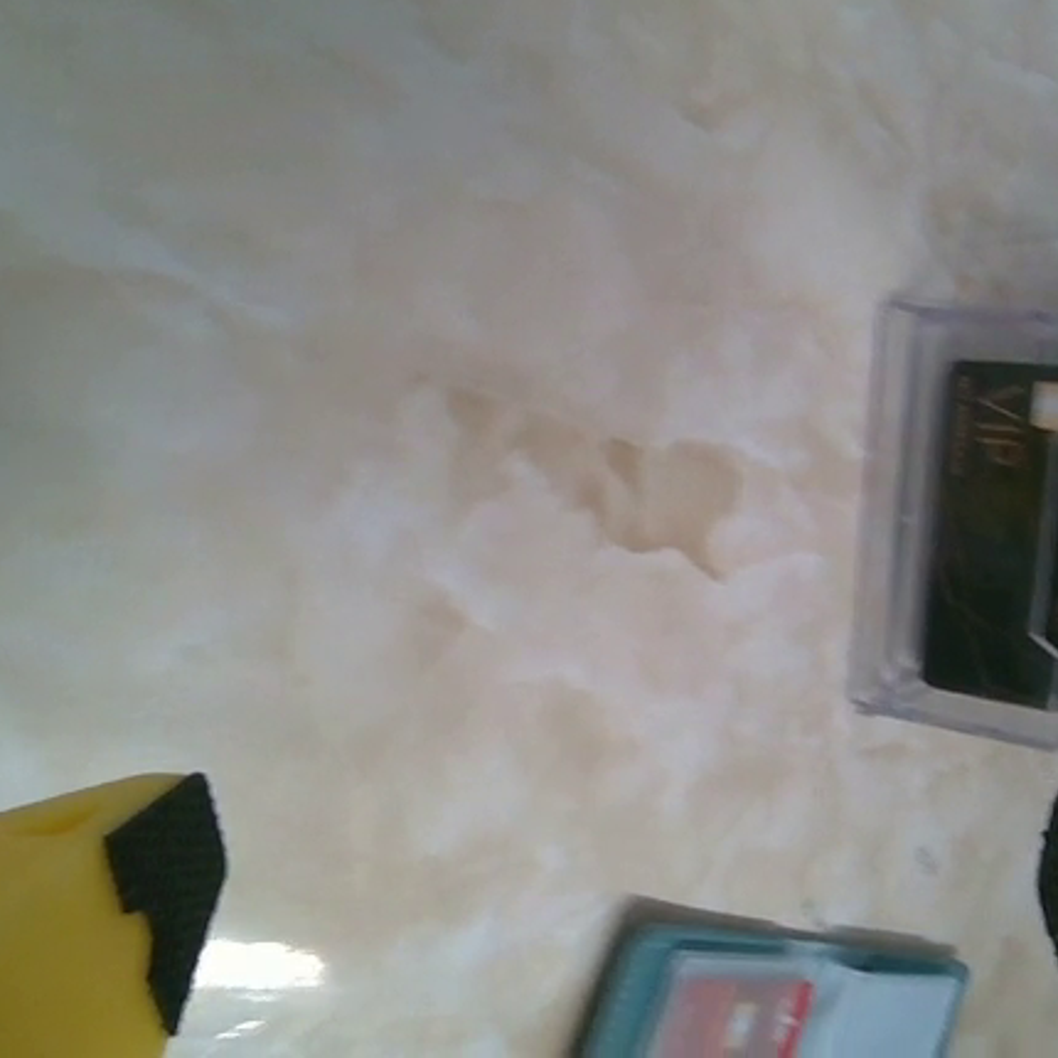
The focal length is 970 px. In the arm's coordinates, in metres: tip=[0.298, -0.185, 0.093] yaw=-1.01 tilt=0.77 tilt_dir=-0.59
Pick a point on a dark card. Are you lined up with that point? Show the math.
Dark card: at (1051, 517)
Spot straight below the gripper: (294, 624)
Offset right in the image ≈ 0.172 m
Offset up in the image ≈ 0.001 m
Image right, in the arm's axes = (cos(yaw), sin(yaw)) = (cos(-1.01), sin(-1.01)) = (0.532, -0.847)
Image up, in the arm's axes = (-sin(yaw), cos(yaw)) = (0.847, 0.532)
Move = offset right × image right + offset up × image up = 0.172 × (0.532, -0.847) + 0.001 × (0.847, 0.532) = (0.092, -0.145) m
Target = tip + move = (0.298, -0.185) + (0.092, -0.145) = (0.390, -0.330) m
Distance to move = √(0.092² + (-0.145)²) = 0.172 m
Lined up (within 0.02 m)? 0.172 ≥ 0.02, so no
